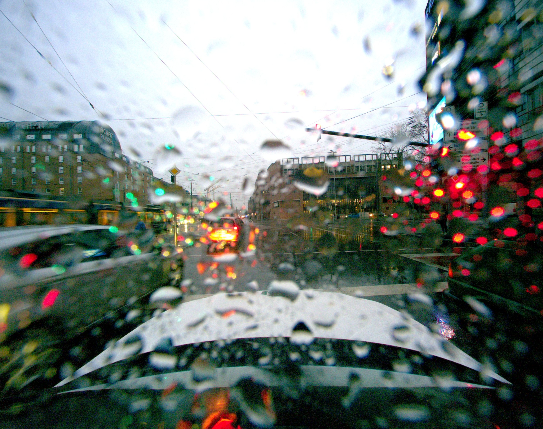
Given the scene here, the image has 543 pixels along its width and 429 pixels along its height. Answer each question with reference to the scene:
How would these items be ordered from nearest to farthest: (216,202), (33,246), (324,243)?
1. (33,246)
2. (216,202)
3. (324,243)

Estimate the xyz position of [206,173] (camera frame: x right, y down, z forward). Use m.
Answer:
(-3.76, -2.12, 11.07)

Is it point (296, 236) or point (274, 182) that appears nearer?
point (296, 236)

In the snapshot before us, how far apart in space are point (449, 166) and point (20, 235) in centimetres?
1655

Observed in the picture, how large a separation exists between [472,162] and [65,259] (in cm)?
1713

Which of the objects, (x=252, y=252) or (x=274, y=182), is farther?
(x=274, y=182)

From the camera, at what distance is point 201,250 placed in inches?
364

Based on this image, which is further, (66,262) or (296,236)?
(296,236)

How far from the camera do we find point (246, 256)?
30.9ft

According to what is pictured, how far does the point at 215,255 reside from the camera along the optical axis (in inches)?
368

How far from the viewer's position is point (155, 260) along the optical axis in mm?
3614

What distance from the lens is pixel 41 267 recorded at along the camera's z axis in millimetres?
2076

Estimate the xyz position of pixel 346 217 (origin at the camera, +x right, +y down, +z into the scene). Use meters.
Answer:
(14.40, 0.85, 41.24)

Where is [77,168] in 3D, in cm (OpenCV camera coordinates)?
(-5161, -1143, 5297)

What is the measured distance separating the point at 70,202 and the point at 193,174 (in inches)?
384

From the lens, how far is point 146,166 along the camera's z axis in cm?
998

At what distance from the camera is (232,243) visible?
9.53 meters

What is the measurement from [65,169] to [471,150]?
77656mm

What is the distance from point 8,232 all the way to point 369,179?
50.9 metres

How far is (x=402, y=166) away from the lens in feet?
44.6

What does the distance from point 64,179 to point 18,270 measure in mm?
72838

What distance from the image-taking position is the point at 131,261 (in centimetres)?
301

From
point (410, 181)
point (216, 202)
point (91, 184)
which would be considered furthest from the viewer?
point (91, 184)
